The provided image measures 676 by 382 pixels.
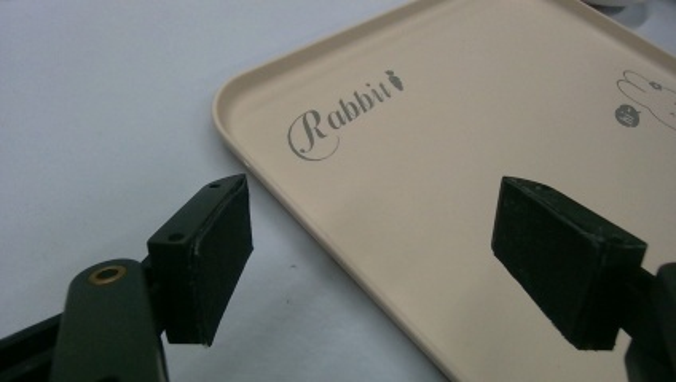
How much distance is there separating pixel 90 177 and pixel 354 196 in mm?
128

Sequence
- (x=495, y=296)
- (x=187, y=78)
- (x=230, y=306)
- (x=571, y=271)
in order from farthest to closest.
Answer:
(x=187, y=78) → (x=495, y=296) → (x=230, y=306) → (x=571, y=271)

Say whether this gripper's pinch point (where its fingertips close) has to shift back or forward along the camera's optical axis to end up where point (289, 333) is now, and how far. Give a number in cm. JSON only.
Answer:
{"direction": "forward", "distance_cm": 3.2}

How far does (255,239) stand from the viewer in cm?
16.2

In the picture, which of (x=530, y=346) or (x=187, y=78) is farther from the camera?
(x=187, y=78)

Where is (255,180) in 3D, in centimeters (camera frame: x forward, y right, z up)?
(17.9, -4.2, 0.6)

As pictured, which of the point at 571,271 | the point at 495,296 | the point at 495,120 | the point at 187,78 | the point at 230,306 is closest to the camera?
the point at 571,271

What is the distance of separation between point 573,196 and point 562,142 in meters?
0.047

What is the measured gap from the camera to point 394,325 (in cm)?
15.2

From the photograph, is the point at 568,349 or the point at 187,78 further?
the point at 187,78

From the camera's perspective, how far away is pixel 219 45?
0.753ft

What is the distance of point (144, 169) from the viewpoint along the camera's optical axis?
17.1cm

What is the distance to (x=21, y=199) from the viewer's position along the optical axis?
15.2 cm

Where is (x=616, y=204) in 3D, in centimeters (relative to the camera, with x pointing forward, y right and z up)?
(21.8, 17.6, -0.8)

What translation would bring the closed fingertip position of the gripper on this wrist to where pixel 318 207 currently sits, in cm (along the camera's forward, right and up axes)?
(6.4, -2.0, -0.6)

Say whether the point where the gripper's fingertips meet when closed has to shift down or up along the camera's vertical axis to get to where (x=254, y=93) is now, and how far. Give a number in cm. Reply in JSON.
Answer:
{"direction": "up", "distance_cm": 6.1}

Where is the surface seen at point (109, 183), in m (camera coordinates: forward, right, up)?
(0.163, -0.109, 0.004)

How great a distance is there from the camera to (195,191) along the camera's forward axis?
0.169 meters

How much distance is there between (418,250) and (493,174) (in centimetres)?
7.8

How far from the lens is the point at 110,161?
17.0cm

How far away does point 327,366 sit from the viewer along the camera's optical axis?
13.9 centimetres

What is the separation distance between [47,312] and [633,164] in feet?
1.131

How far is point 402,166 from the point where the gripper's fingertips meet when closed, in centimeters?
9.4

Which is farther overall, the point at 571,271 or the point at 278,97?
the point at 278,97

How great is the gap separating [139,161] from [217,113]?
0.045m

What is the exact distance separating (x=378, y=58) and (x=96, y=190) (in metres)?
0.193

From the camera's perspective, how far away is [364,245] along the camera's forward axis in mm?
169
